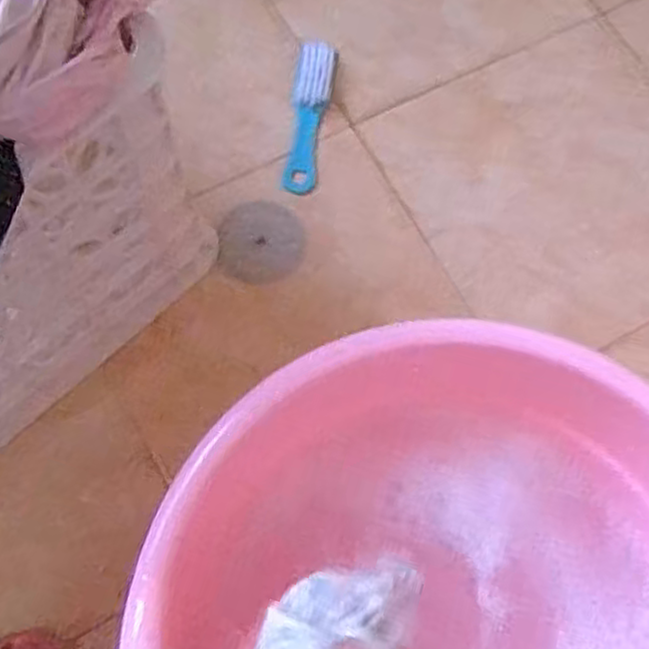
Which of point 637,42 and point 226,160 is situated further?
point 637,42

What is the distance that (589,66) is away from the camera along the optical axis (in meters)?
0.75

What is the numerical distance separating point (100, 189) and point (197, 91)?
280 mm

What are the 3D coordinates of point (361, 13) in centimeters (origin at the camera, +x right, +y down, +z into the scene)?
(3.7, -31.5, 75.4)

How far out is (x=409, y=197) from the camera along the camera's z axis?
68.5 cm

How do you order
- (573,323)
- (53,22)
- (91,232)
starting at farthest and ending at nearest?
(573,323)
(91,232)
(53,22)

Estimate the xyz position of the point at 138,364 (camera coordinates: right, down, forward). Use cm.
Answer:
(-15.6, 3.3, 61.1)

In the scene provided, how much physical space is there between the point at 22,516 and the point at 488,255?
0.46 metres

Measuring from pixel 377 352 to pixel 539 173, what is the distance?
320 mm

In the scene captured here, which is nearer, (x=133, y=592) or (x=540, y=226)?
(x=133, y=592)

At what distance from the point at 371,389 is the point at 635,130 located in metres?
0.43

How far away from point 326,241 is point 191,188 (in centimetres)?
12.9

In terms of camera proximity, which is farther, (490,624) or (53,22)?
(490,624)

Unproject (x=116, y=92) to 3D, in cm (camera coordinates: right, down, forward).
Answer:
(-11.4, -12.7, 40.4)

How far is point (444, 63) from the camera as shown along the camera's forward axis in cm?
74.2

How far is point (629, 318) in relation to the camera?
0.65m

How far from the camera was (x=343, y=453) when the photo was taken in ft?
1.67

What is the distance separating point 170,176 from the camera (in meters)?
0.52

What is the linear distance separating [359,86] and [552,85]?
0.635 ft

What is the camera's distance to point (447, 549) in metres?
0.52

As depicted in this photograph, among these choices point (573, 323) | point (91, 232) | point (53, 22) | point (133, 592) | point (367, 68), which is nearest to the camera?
point (53, 22)

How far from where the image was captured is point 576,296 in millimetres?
655

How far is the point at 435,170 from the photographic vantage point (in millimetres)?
699
